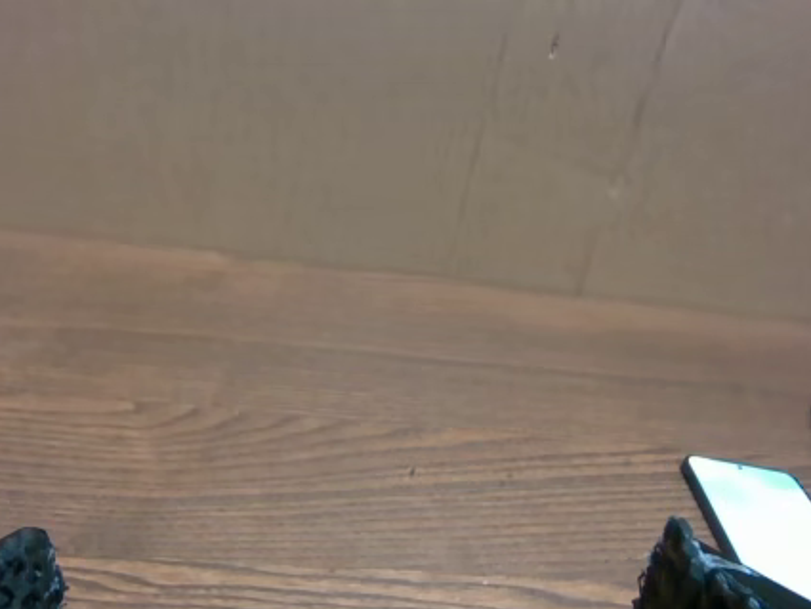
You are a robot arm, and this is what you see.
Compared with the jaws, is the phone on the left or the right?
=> right
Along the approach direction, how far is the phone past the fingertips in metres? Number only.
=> 0.206
